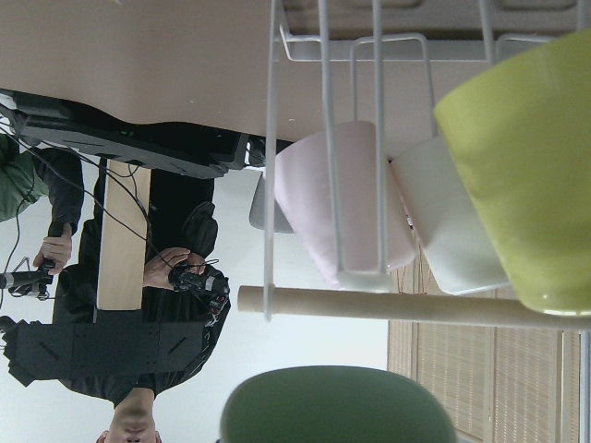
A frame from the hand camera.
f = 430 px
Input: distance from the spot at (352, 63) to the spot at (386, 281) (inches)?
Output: 6.3 in
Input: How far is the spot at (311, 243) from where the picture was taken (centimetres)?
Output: 24.7 cm
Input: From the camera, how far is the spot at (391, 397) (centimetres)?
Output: 18.5 cm
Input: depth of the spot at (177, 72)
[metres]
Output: 0.354 m
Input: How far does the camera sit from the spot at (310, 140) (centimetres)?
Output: 23.4 cm
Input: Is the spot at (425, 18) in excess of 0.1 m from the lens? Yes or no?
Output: yes
